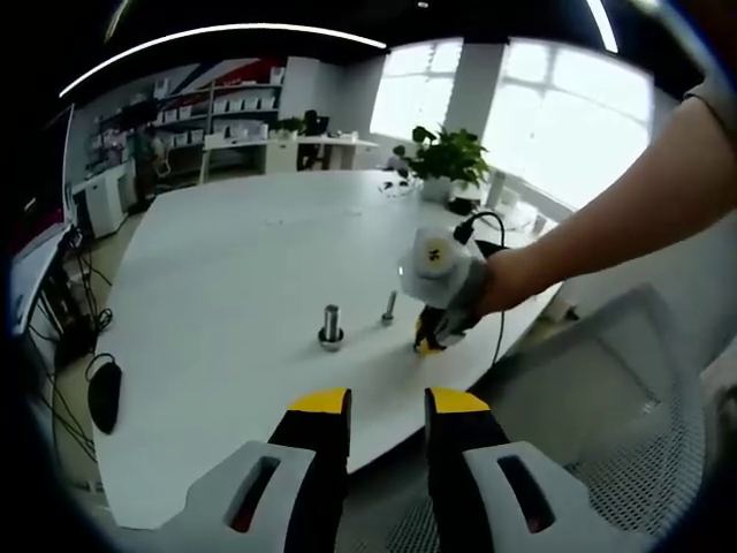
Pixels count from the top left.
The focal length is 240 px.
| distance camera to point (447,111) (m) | 2.50 |
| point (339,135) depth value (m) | 3.29 |
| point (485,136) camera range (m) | 2.36 |
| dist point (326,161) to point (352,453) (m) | 4.01 |
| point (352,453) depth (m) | 0.22 |
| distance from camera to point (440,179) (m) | 1.01 |
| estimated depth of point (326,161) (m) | 3.52 |
